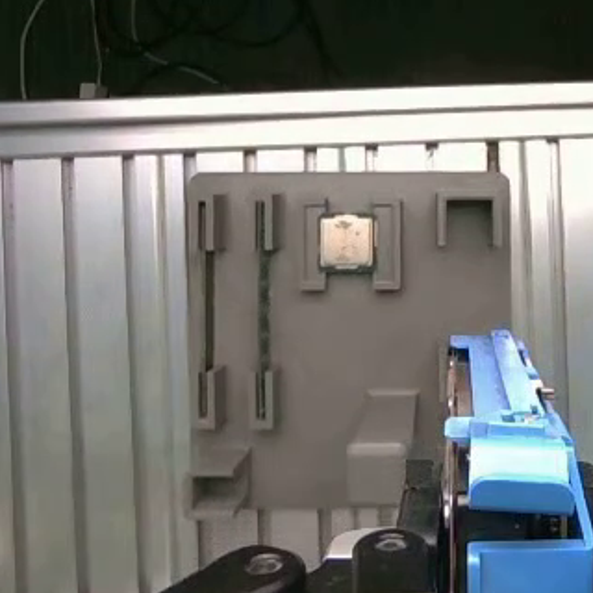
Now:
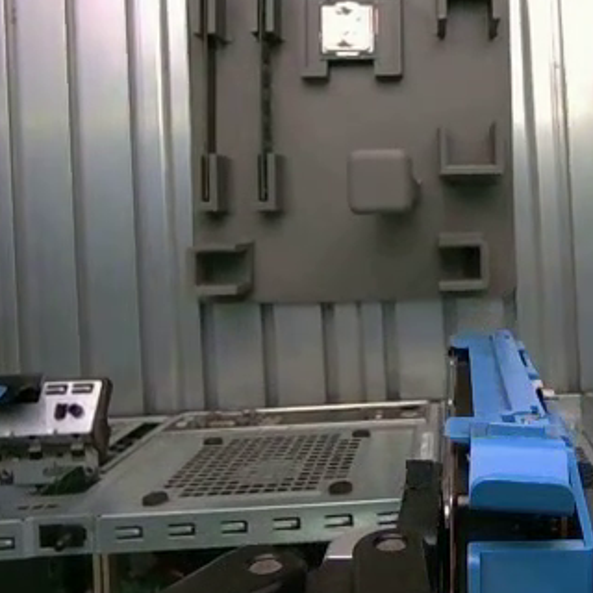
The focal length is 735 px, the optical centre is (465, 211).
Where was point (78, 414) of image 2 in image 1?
out of view
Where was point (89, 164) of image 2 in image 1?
[87, 367]
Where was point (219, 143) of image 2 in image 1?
[217, 357]
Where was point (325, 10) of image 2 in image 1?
[324, 222]
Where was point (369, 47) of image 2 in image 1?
[368, 260]
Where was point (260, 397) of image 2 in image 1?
out of view
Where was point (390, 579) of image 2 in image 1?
on the gripper
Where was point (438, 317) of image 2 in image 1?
hidden
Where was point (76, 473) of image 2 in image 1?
out of view
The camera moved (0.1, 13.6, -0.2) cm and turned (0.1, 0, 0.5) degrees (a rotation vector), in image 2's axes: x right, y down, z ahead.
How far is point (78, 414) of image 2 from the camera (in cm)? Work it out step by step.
In image 1: out of view, so can't triangulate
Depth ≈ 34.5 cm
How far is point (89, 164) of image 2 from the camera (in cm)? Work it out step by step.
In image 1: (87, 367)
Lens distortion: small
Without the rotation = (87, 367) rotated by (-0.1, 0, -0.5) degrees = (88, 372)
Disparity in y = 372 - 164 = 208 px
Pixels from centre = 372 - 211 = 161 px
Depth = (focal length · move down - pixels from centre · move ahead) / disparity = (735 · 13.6 - 161 · (-0.2)) / 208 = (9996 - (-32.2)) / 208 = 10028.2 / 208 = 48.2 cm
